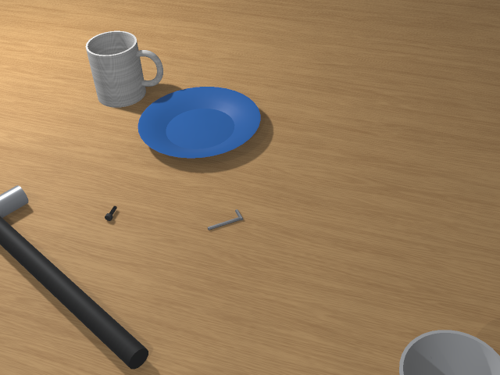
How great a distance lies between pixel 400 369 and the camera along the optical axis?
534 mm

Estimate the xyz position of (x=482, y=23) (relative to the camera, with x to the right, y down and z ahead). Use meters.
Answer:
(0.414, -0.293, 1.185)

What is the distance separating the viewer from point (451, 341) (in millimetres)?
563

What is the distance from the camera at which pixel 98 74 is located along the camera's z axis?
1.009m

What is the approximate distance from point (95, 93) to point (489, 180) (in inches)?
24.24

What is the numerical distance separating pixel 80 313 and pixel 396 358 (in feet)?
1.092

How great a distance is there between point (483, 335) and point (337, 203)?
0.247 metres

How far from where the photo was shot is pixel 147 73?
43.86 inches

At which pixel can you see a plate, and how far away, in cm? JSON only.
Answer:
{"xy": [198, 122], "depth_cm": 99.1}

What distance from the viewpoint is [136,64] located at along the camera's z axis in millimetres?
1016

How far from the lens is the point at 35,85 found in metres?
1.102

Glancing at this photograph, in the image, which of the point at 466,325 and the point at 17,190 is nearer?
the point at 466,325

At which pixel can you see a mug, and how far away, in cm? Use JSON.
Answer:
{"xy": [119, 68], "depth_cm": 99.7}

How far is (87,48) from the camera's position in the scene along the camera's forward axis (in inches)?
39.36

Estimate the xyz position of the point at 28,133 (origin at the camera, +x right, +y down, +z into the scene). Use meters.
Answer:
(-0.333, -0.080, 0.998)

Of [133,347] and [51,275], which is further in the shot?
[51,275]

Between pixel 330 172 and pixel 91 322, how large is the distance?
1.230ft

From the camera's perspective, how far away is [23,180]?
0.914m

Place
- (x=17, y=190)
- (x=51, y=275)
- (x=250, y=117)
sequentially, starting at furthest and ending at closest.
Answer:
(x=250, y=117) > (x=17, y=190) > (x=51, y=275)
